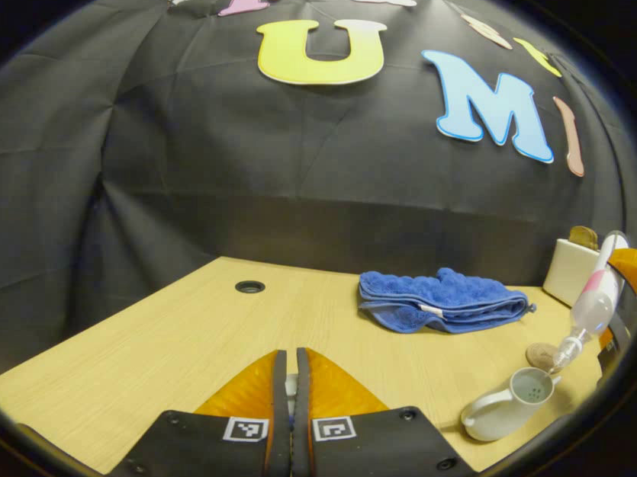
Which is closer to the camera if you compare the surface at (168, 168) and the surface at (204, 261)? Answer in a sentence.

The surface at (168, 168) is closer to the camera.

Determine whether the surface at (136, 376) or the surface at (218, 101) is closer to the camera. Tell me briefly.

Closer: the surface at (136, 376)

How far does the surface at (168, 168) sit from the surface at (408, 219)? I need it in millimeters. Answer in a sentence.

The distance is about 605 mm.

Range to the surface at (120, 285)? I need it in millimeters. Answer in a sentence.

The camera is 534 mm from the surface at (120, 285).

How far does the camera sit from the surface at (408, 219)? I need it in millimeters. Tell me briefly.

511 mm, roughly.

